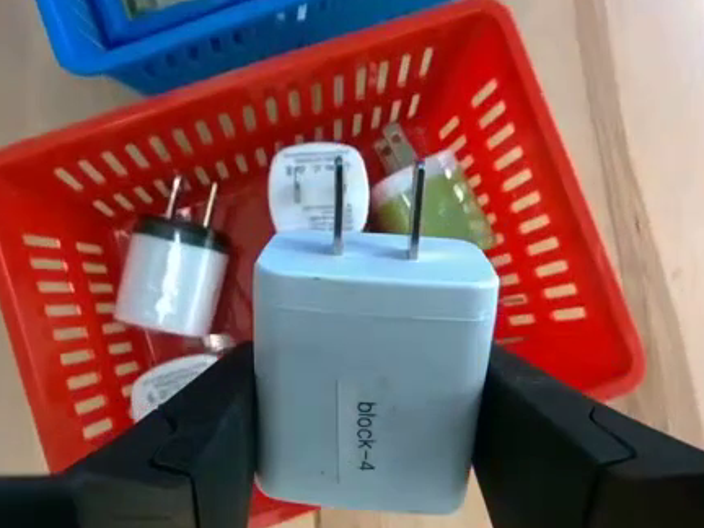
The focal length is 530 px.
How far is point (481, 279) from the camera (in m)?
0.080
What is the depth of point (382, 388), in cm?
8.4
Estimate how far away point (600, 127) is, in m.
0.203
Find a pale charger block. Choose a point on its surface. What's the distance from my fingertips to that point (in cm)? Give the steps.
Where the fingertips would meet: at (371, 372), depth ≈ 10.9 cm
Pale charger block: at (369, 372), depth ≈ 8.3 cm
Forward = object depth - fingertip depth = 8.3 - 10.9 = -2.6 cm
Right of the fingertips ≈ -0.3 cm
Down from the fingertips ≈ -0.4 cm
Distance = sqrt(forward^2 + right^2 + down^2) = sqrt((-2.6)^2 + (-0.3)^2 + (-0.4)^2) = 2.6 cm
